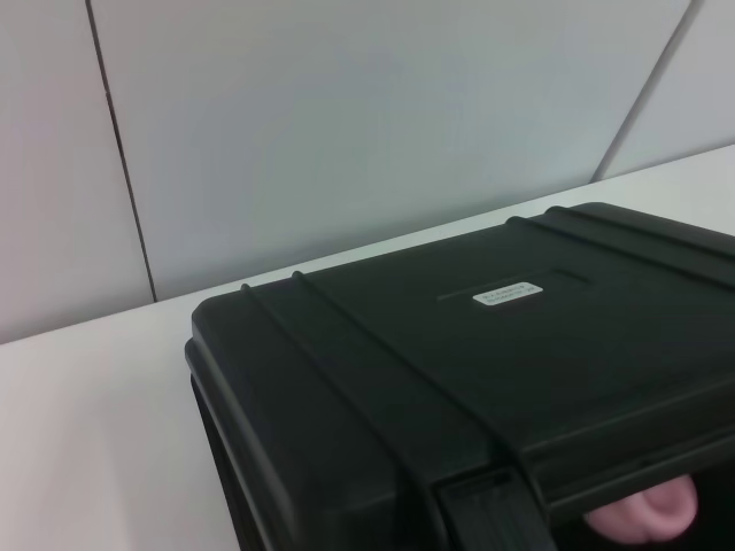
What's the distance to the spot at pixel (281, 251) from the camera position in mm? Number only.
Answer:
602
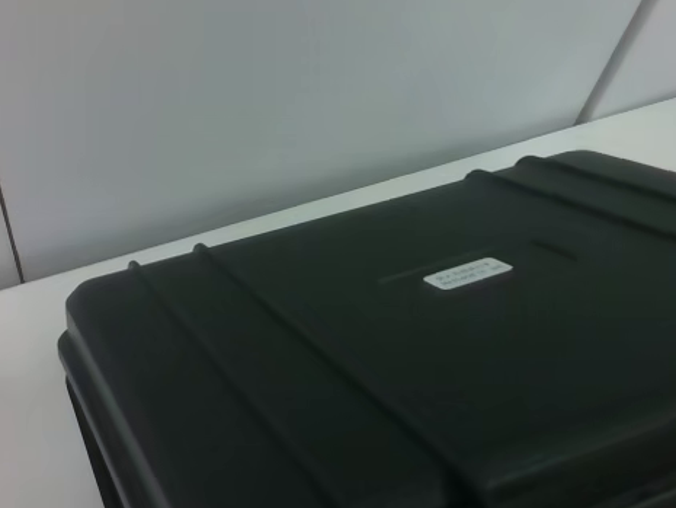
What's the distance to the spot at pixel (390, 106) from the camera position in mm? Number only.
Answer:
610
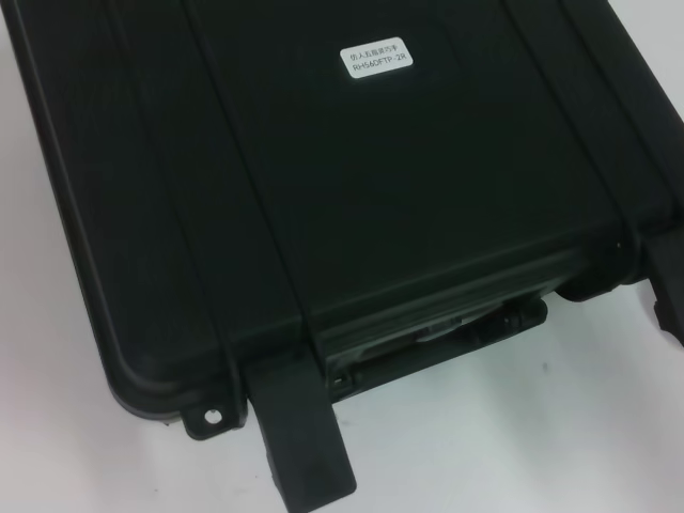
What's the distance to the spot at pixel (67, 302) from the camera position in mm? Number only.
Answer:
347
